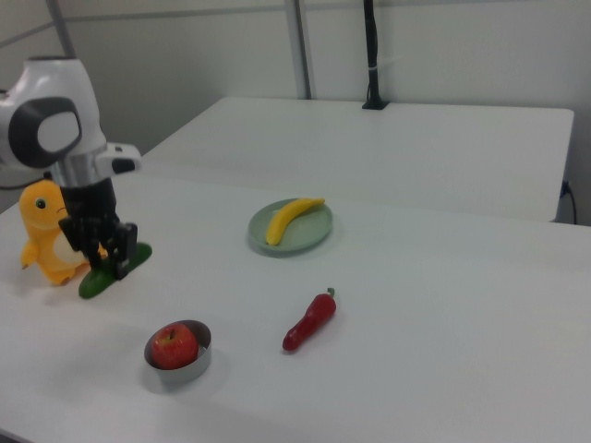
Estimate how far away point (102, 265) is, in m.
0.952
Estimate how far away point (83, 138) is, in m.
0.799
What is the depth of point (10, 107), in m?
0.695
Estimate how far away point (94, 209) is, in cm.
84.9
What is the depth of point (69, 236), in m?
0.920
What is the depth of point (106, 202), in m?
0.859
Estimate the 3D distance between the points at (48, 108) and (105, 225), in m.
0.219
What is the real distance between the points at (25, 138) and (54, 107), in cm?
5.8
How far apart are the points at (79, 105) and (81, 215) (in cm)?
16.9
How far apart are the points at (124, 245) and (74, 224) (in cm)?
10.5
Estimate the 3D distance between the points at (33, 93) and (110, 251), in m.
0.279
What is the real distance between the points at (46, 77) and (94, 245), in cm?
30.2
